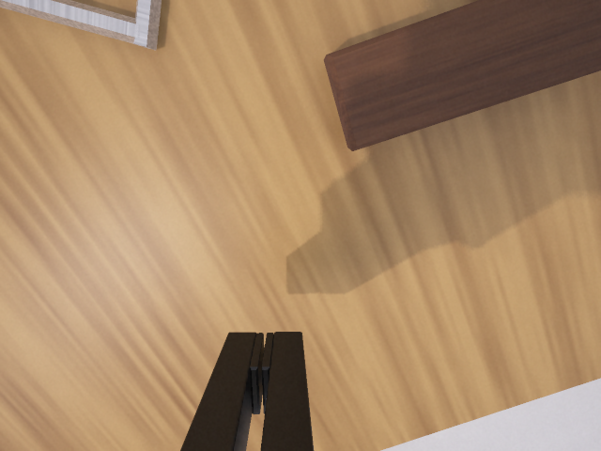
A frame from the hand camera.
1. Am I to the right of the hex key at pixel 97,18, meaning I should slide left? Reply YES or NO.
YES
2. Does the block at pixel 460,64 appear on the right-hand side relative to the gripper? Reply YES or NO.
YES
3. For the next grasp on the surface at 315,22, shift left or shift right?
right
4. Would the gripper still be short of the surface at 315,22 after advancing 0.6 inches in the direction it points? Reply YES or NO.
YES
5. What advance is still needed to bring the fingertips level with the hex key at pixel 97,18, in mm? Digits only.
20
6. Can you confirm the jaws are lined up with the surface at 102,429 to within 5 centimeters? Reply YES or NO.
NO
